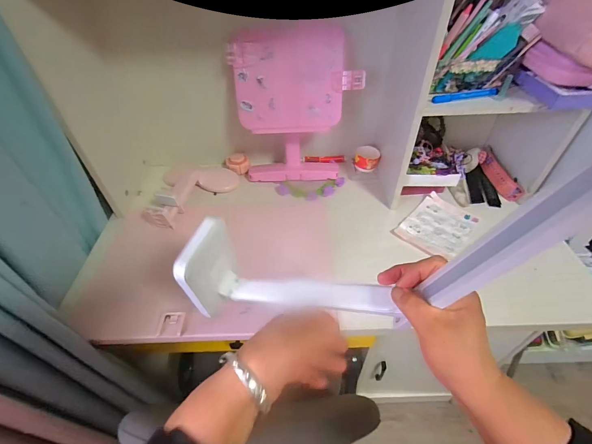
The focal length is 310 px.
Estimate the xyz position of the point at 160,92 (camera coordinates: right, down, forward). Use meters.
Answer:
(-0.360, -0.345, 0.815)

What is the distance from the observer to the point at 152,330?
51.7cm

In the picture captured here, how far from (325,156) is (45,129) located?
0.603 metres

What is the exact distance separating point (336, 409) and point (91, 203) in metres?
0.635

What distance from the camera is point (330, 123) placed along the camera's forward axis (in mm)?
668

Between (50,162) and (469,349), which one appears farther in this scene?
(50,162)

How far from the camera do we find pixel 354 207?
2.397 feet

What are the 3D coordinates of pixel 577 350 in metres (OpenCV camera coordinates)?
(0.950, 0.434, 1.036)

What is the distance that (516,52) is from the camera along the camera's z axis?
529 mm

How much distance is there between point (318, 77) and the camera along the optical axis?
0.630 metres

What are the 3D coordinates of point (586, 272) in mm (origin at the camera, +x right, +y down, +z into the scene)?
(545, 95, 574)

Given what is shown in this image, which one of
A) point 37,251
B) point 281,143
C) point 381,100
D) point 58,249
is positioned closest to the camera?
point 37,251

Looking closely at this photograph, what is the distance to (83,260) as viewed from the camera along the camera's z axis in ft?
2.089

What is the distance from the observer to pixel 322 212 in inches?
28.34

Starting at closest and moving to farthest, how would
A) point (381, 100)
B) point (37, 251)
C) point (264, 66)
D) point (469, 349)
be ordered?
1. point (469, 349)
2. point (37, 251)
3. point (264, 66)
4. point (381, 100)

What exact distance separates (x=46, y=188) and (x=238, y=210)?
1.186 ft

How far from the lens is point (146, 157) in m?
0.843

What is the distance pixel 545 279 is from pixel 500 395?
1.807 ft

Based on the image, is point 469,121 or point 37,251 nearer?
point 37,251

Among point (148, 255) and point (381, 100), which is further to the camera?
point (381, 100)

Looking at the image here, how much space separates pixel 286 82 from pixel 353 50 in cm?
18.2

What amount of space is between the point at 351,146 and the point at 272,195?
0.823 feet

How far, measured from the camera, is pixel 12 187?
1.530ft
